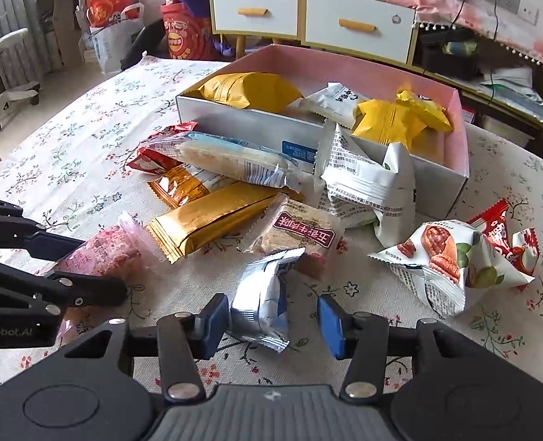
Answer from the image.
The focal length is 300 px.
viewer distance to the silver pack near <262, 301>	125 millimetres
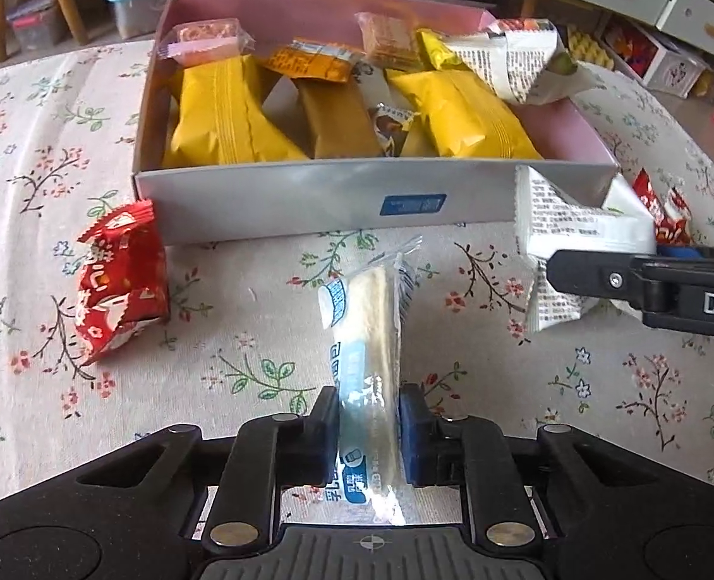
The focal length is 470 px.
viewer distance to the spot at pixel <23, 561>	45 millimetres
